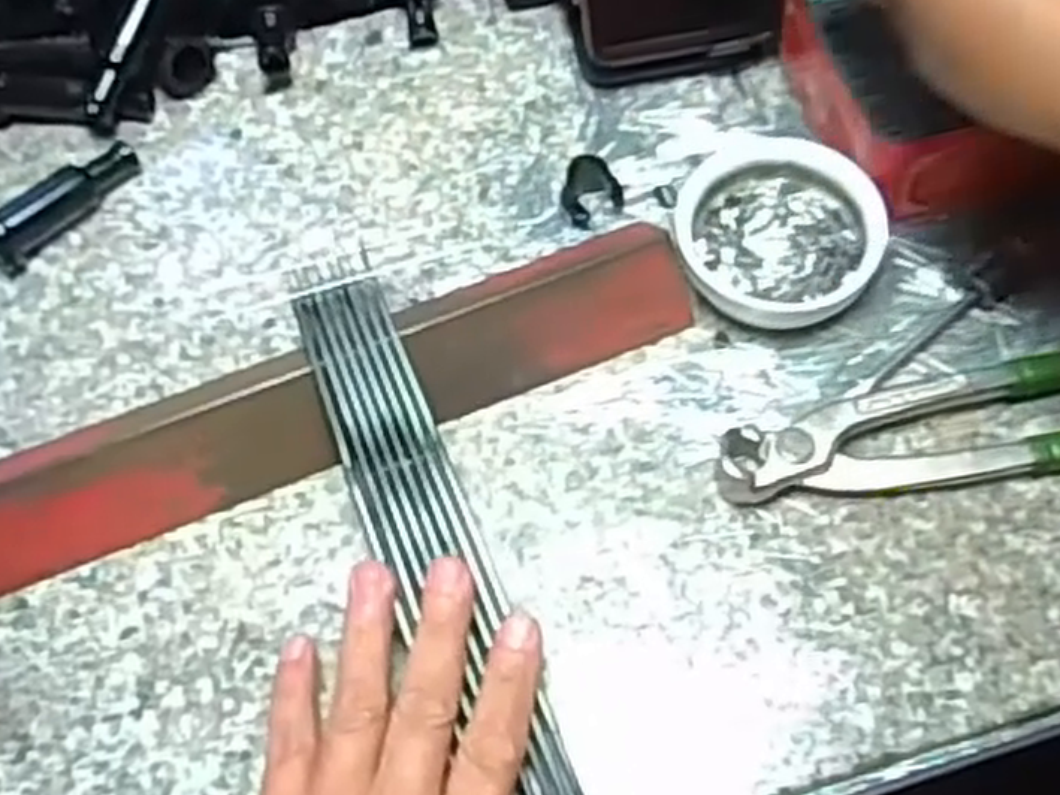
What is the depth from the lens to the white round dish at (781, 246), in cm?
43.2
